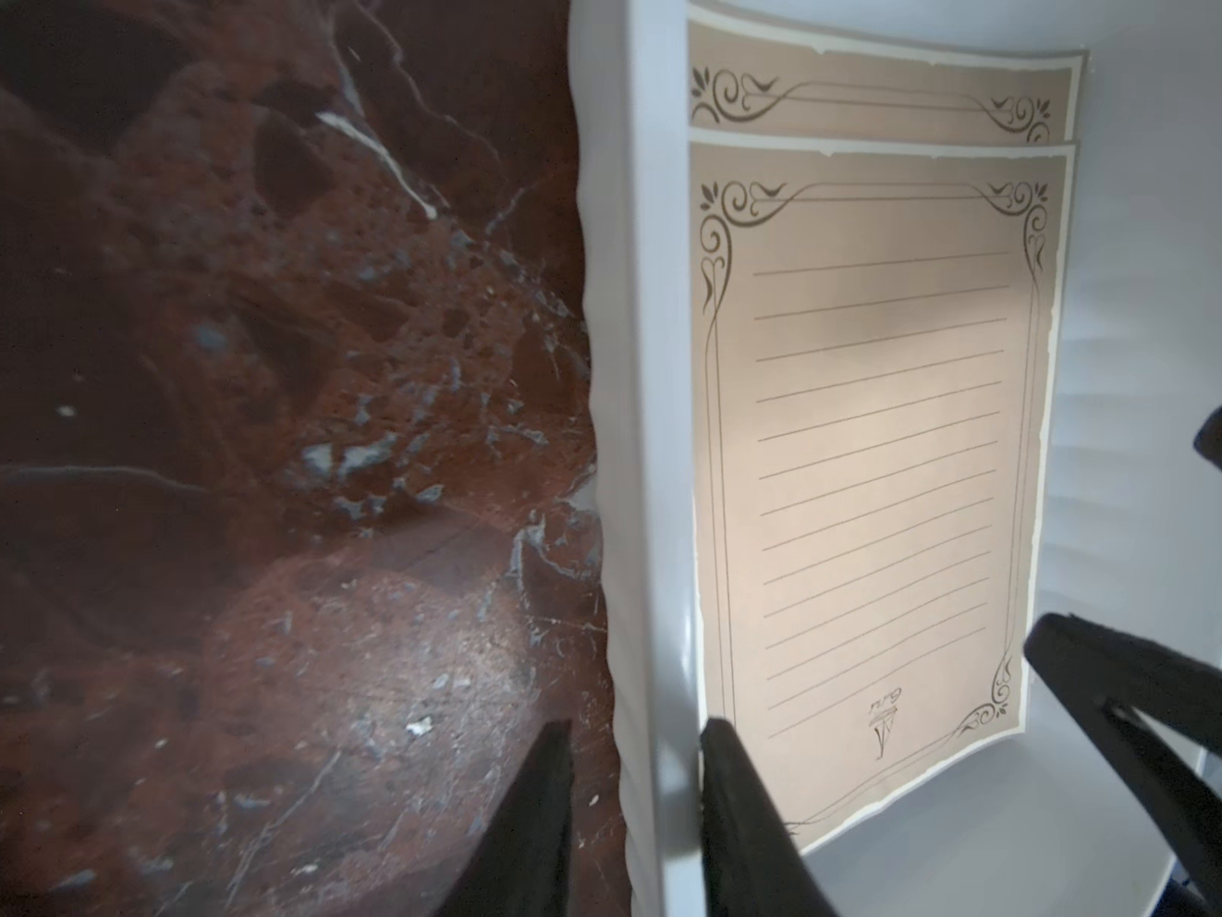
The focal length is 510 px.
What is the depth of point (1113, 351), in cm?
20.7
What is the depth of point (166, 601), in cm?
11.0
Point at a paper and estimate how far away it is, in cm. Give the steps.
Position in the image: (877, 256)
Edges: (853, 815), (882, 143)
Size in the image = √((882 - 853)² + (815 - 143)²) = 673 px
Real size ≈ 24.8 cm
Depth = focal length · real size / size in the image = 510 · 24.8 / 673 = 18.8 cm
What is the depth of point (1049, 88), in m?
0.191
